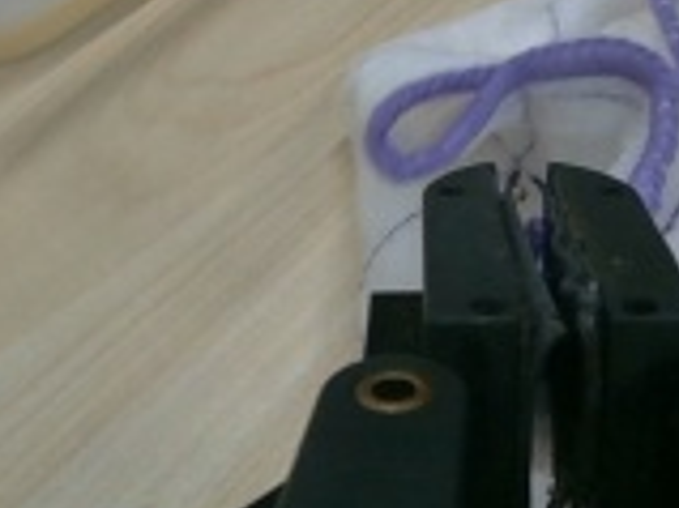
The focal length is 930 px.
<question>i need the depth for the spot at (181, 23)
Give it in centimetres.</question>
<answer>21.7 centimetres</answer>
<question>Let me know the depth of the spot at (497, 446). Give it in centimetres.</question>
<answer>7.9 centimetres</answer>
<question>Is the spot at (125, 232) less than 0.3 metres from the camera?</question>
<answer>yes</answer>
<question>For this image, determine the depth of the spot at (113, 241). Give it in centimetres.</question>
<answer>18.7 centimetres</answer>
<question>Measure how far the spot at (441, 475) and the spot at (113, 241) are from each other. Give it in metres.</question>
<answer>0.134 metres</answer>
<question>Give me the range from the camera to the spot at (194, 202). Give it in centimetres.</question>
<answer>19.1 centimetres</answer>
